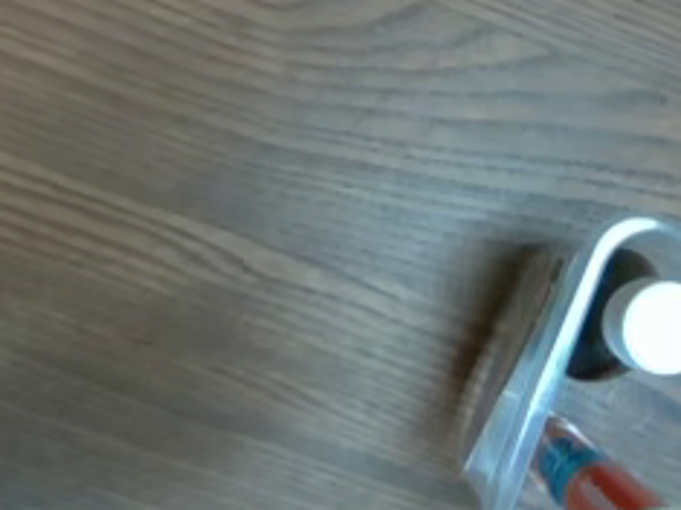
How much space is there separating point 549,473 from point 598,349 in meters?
0.062

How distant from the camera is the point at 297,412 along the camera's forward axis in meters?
0.403

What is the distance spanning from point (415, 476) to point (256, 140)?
0.159 metres

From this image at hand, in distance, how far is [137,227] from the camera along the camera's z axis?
1.293 feet

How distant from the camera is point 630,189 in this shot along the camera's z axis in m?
0.415

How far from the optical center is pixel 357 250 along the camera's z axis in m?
0.404

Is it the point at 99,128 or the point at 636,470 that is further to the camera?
the point at 636,470

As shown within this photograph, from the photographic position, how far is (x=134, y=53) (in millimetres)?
392

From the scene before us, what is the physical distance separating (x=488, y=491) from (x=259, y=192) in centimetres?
16.0

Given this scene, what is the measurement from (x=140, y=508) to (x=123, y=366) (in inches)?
2.36

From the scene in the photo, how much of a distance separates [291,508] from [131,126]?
0.175 metres

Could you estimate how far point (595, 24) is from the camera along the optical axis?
41.1 cm

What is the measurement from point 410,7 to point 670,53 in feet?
0.390

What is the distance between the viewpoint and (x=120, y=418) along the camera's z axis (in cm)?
39.5

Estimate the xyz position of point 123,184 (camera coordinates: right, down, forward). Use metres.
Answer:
(-0.091, -0.030, 0.393)

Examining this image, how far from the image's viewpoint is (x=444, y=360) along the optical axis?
1.339 feet

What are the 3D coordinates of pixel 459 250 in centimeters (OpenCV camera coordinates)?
(5.1, -0.2, 40.8)

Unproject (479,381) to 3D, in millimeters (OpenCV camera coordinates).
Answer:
(60, 54, 411)

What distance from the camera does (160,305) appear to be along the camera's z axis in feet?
1.299
